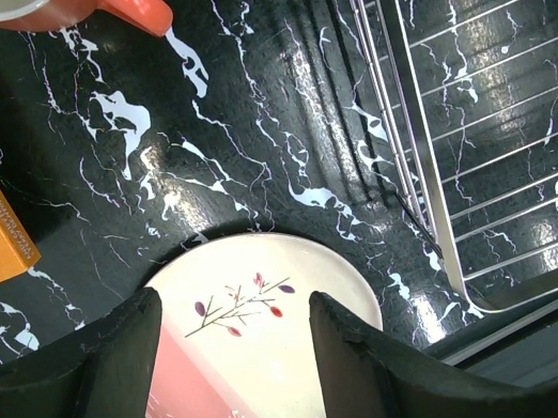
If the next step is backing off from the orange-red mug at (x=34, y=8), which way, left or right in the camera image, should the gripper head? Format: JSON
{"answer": "right"}
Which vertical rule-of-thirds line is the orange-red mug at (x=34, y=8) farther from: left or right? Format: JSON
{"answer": "right"}
